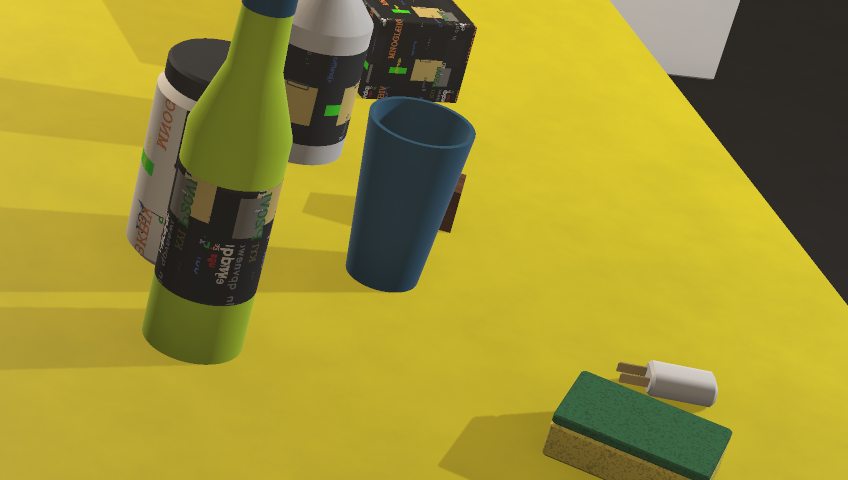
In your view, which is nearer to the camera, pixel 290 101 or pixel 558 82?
pixel 290 101

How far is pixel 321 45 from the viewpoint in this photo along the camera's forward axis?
1.504 metres

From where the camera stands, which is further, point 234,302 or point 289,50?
point 289,50

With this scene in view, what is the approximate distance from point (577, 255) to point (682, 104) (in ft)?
1.058

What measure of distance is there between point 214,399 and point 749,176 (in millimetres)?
2191

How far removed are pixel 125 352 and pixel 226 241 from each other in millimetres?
93

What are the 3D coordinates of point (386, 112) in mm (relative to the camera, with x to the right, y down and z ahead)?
(-24, -80, 1409)

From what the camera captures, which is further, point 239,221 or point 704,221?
point 704,221

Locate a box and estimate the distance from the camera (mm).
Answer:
[416,50], 1662 mm

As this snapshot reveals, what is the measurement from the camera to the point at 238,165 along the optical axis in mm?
1230

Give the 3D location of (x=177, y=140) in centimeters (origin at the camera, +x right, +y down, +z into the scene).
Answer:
(-14.6, -5.9, 133.1)

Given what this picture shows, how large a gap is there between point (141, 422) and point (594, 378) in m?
0.276

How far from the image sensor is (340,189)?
60.16 inches

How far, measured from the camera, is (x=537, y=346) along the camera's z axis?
1.405 m

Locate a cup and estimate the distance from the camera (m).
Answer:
(404,189), 1.376 m

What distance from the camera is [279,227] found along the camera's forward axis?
57.44 inches

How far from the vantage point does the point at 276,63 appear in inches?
48.09

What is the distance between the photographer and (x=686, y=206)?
5.382 ft

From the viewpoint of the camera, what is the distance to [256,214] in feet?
4.104
